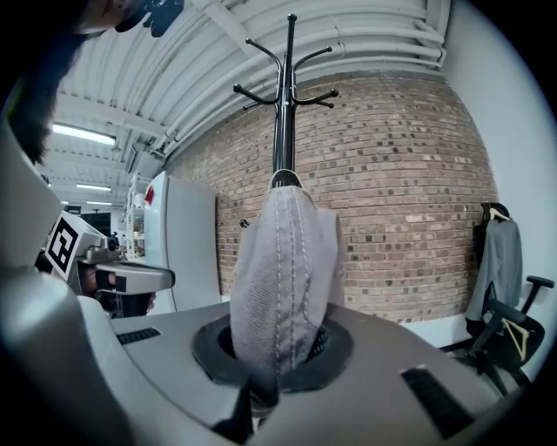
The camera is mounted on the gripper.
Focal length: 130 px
<question>If you stretched a string from the surface at <366, 202> straight to the surface at <162, 280>, how long would it be in cm? Roughly is fine.</question>
<answer>97</answer>
<question>Depth reading at the surface at <162, 280> in cm? Roughly is fine.</question>
<answer>13</answer>
<question>Can you see whether the surface at <220, 289> or the surface at <366, 202> is farther from the camera?</question>
<answer>surface at <220, 289></answer>
